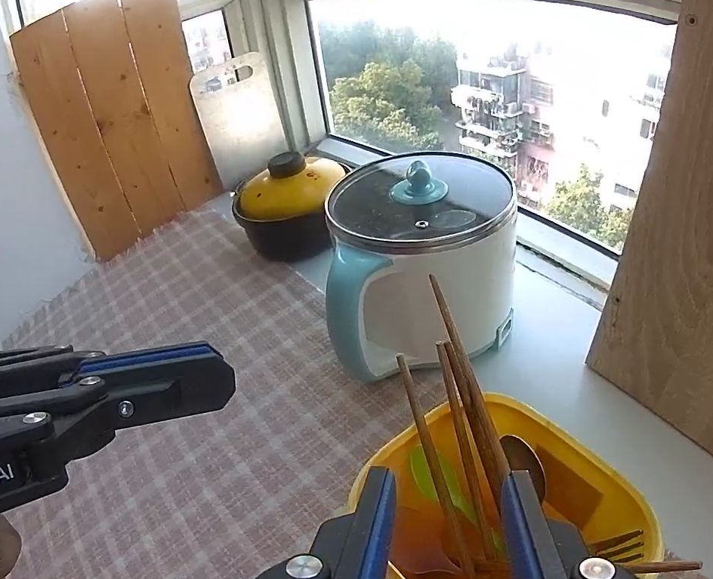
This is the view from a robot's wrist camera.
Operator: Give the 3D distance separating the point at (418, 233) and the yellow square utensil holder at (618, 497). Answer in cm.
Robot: 23.4
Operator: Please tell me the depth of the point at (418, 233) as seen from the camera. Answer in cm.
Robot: 35.2
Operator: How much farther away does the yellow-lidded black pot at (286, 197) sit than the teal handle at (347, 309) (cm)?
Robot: 21.6
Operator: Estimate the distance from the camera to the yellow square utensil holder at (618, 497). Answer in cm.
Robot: 18.8
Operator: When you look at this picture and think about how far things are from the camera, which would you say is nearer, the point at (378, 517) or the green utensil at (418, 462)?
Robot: point at (378, 517)
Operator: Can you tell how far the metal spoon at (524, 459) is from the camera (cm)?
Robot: 22.0
